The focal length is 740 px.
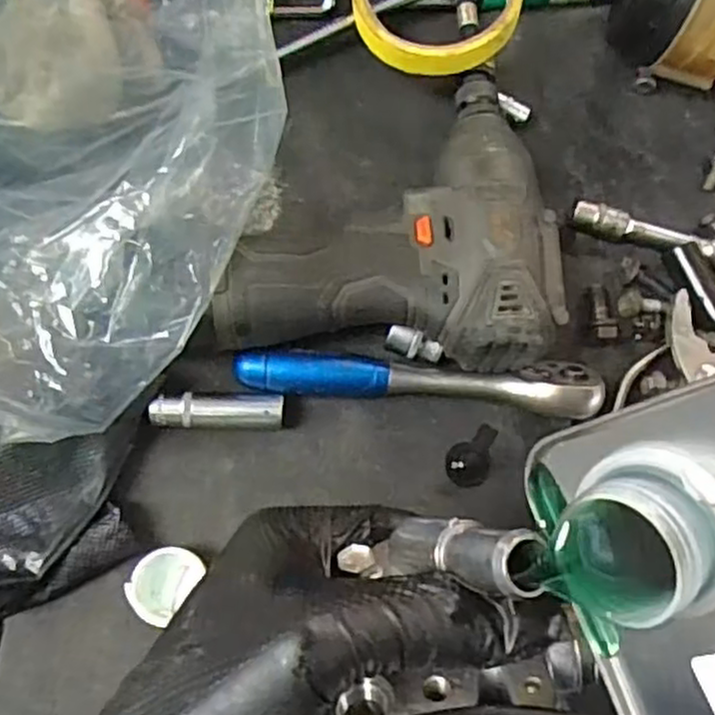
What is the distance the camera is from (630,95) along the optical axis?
41.9cm

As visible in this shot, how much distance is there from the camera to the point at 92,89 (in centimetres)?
33.7

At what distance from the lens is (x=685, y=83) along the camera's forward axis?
418mm

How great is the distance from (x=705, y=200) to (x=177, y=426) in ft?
1.016

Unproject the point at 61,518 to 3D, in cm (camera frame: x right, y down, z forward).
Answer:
(-13.7, 7.5, 34.5)

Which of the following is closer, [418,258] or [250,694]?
[250,694]

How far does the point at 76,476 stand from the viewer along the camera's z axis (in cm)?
34.7

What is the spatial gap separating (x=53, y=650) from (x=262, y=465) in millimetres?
128

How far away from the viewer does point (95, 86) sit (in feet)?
1.107

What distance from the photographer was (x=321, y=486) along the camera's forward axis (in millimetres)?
367

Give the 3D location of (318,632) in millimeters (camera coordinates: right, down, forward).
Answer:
(-10, 68, 184)

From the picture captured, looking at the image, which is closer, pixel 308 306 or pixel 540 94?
pixel 308 306

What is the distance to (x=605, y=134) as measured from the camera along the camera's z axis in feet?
1.366

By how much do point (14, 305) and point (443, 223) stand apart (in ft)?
0.631

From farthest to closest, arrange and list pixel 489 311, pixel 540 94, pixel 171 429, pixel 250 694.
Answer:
pixel 540 94 > pixel 171 429 > pixel 489 311 > pixel 250 694

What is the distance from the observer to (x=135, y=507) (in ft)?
1.184

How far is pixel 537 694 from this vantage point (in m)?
0.194

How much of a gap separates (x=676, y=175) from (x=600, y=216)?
61 mm

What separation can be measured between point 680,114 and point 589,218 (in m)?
0.093

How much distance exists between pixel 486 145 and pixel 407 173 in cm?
6.1

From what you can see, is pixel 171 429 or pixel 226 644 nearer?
pixel 226 644

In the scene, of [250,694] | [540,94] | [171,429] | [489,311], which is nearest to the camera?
[250,694]

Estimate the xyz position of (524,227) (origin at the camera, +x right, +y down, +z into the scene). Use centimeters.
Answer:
(7.7, -6.0, 34.4)
